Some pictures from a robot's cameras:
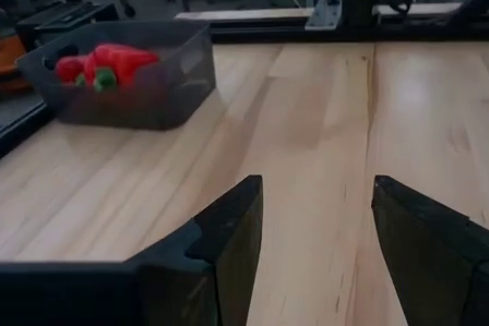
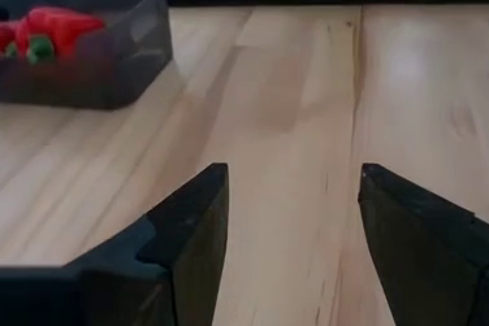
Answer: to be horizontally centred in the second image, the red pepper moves right.
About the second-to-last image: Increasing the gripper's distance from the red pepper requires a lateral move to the right.
